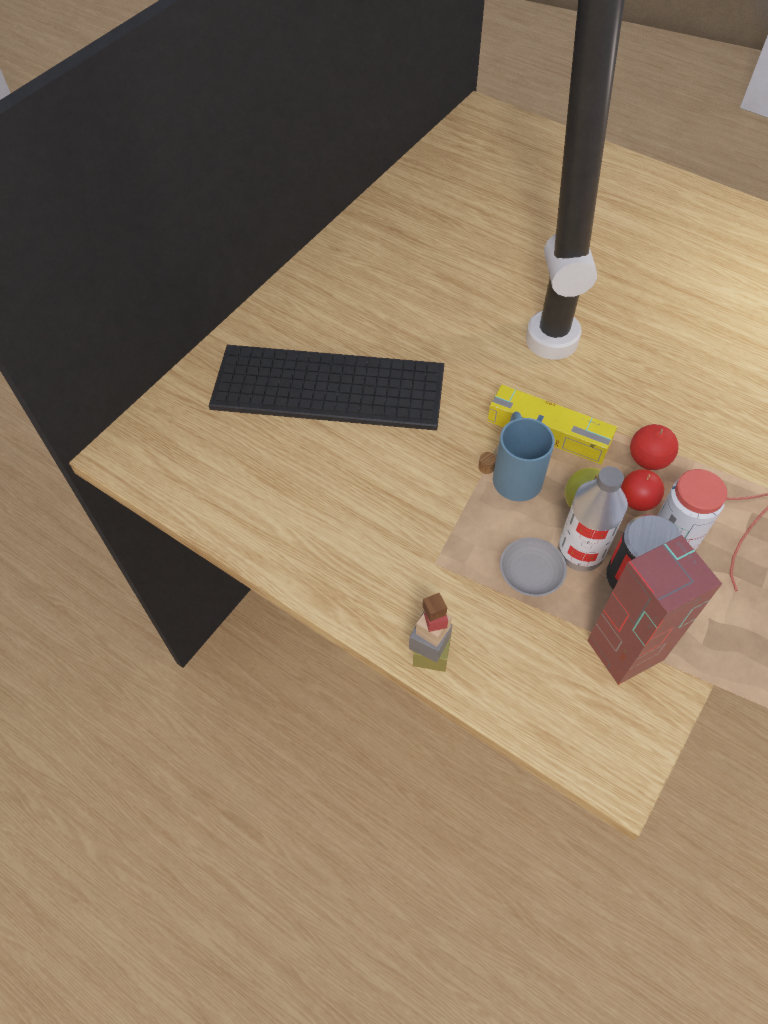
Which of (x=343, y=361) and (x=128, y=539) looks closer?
(x=343, y=361)

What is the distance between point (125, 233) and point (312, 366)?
0.343 meters

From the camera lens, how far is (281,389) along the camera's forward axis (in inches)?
50.46

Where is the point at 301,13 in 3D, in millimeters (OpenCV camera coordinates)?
(-119, -719, 1177)

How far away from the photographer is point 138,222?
111.0 cm

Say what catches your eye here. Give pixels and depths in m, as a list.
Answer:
- box [652, 608]: 0.879 m

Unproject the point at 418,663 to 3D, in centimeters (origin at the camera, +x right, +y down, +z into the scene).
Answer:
(4.4, 19.4, 104.4)

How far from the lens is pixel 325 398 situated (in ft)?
4.184

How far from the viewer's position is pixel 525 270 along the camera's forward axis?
1.444 metres

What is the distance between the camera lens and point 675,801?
1.761 metres

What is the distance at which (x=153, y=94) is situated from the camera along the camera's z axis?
1.024m

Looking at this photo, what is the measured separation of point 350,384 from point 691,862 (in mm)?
1228

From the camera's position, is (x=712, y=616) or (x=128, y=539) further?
(x=128, y=539)

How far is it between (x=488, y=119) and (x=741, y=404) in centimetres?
82.9

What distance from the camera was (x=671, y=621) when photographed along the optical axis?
35.31 inches

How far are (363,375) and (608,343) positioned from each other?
16.23 inches

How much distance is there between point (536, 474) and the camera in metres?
1.134

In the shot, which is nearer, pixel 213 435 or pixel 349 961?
pixel 213 435
